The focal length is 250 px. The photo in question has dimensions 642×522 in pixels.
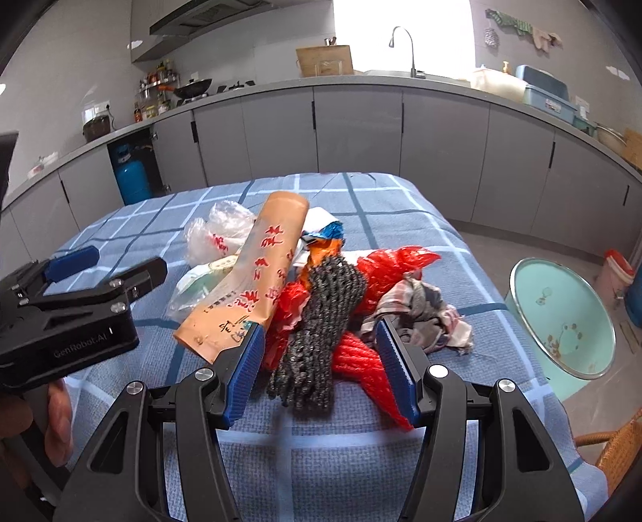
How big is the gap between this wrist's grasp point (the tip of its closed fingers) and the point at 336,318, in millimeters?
32

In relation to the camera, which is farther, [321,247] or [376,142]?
[376,142]

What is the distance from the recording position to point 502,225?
3.511 ft

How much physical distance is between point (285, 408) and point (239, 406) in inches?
4.04

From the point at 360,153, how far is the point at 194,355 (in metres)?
1.171

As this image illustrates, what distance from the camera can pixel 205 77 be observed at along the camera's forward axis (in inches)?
59.36

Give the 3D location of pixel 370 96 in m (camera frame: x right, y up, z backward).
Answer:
(0.242, 0.767, -0.931)

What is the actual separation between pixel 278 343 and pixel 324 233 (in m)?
0.135

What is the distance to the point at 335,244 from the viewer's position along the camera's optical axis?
253 millimetres

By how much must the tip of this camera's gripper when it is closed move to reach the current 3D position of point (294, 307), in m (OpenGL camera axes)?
(-0.017, 0.006, -0.042)

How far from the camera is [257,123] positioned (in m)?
1.174

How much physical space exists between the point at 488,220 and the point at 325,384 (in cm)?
135.8

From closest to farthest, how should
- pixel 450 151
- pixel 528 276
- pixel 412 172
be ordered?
pixel 528 276
pixel 450 151
pixel 412 172

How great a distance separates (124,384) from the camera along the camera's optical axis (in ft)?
0.518

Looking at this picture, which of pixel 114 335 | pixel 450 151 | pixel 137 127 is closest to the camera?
pixel 114 335

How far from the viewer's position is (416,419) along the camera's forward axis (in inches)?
2.39

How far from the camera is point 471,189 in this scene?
103.6cm

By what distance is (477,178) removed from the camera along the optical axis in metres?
0.990

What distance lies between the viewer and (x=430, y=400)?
0.064 meters

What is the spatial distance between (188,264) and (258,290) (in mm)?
160

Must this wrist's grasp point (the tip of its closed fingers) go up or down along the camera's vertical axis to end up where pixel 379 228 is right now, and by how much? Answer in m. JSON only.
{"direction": "up", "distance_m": 0.086}

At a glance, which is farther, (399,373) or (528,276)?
(528,276)

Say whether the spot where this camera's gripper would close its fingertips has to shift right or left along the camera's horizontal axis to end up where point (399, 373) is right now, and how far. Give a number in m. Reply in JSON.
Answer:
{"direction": "right", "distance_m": 0.029}

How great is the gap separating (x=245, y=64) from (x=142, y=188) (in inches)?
48.87

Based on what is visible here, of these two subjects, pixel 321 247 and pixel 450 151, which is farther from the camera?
pixel 450 151

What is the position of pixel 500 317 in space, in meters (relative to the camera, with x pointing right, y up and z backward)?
(0.185, -0.054, -0.196)

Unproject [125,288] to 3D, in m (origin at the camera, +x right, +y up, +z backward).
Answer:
(-0.097, -0.013, -0.097)
